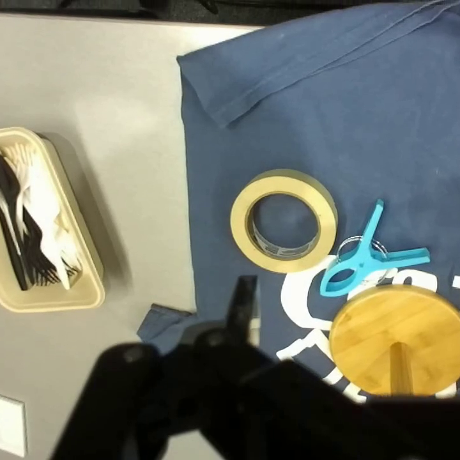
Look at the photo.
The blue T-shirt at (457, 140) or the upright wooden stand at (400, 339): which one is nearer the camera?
Closer: the blue T-shirt
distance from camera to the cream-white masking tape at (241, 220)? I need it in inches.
19.9 in, roughly.
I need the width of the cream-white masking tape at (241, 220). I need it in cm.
That'd be about 11.5 cm.
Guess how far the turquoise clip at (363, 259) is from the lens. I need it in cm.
Depth: 49.3 cm.
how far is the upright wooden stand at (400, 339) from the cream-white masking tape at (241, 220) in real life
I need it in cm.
Roughly 23.3 cm in a straight line.
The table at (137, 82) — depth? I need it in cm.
It's about 47.0 cm away.
